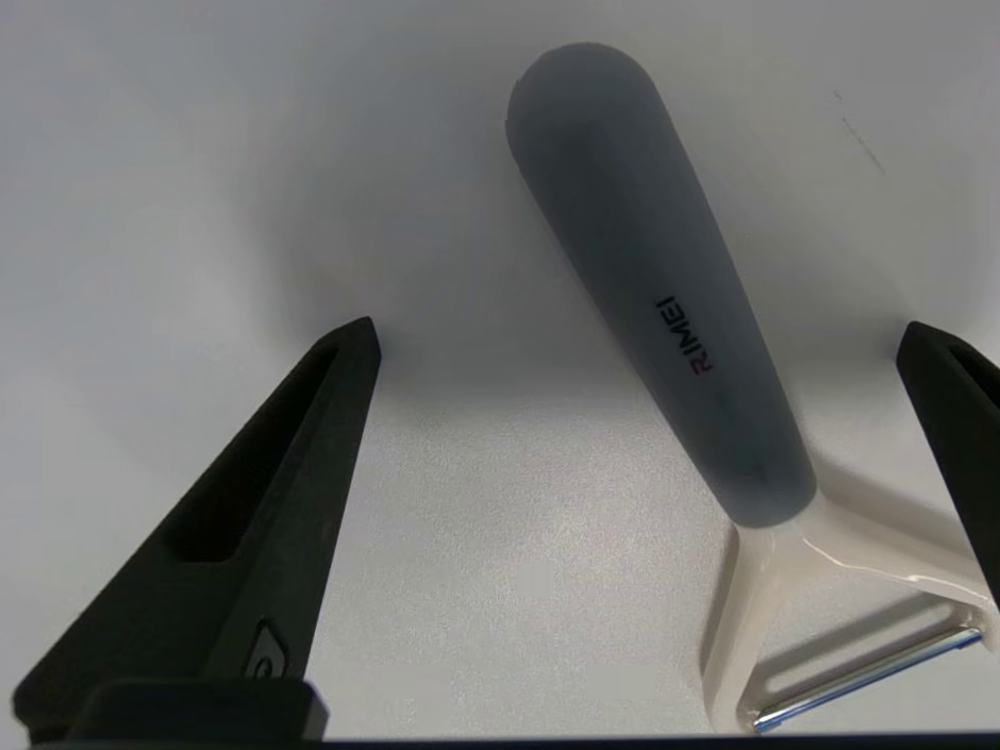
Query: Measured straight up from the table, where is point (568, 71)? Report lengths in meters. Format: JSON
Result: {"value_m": 0.017}
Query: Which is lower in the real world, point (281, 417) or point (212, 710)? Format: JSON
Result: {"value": "point (281, 417)"}
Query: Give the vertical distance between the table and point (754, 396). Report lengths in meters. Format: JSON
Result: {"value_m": 0.018}
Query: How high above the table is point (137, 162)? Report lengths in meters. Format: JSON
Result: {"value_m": 0.000}
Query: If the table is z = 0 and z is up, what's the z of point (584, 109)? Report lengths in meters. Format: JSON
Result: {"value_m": 0.020}
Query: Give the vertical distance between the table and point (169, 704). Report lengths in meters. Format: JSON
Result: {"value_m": 0.077}
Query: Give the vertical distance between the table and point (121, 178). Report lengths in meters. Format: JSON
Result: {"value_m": 0.000}
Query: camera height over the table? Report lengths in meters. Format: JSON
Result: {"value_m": 0.122}
